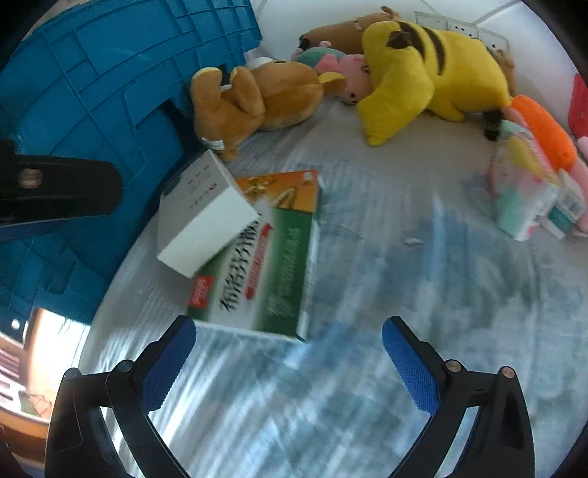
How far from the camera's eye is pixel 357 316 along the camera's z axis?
140 millimetres

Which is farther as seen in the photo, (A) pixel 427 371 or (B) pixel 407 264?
(B) pixel 407 264

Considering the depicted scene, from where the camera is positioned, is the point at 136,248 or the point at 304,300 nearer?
the point at 304,300

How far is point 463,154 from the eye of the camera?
0.626 feet

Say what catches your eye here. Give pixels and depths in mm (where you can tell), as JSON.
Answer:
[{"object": "pastel packet", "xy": [522, 192]}, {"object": "green box", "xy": [272, 264], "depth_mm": 156}, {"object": "orange toy", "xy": [544, 128]}, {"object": "brown bear", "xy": [253, 99], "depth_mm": 197}]

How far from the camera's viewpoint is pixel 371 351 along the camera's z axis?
0.12 meters

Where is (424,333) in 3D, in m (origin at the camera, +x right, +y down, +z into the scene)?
(0.087, 0.054, 0.121)

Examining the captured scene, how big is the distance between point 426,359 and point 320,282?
99 millimetres

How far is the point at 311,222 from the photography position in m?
0.17

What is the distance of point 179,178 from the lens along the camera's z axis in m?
0.21

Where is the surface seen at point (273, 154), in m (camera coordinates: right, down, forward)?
(-0.021, -0.117, 0.261)

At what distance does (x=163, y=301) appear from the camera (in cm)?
18.7

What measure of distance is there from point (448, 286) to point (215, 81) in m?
0.28

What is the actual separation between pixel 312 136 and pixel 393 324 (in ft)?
0.82

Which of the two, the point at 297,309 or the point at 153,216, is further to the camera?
the point at 153,216

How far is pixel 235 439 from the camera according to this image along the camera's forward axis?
111 millimetres

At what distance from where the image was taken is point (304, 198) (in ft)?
0.59

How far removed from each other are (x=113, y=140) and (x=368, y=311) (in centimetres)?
25.8
